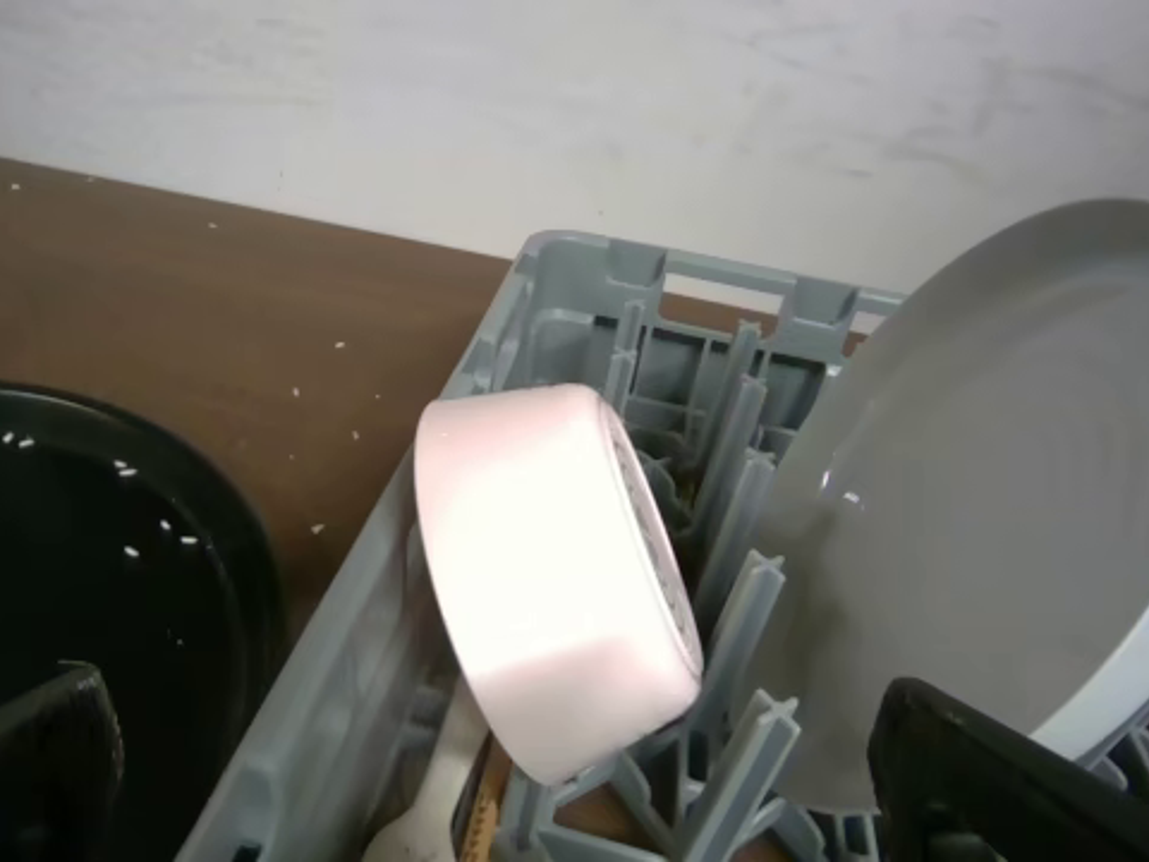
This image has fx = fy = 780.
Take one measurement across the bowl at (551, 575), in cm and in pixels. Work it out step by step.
True size ≈ 10.3 cm
Edge pixels: (493, 393), (613, 752)
Apparent size = √((613 - 493)² + (752 - 393)²) = 379 px
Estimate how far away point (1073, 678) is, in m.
0.147
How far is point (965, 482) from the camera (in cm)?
21.6
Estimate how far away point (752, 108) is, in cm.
52.9
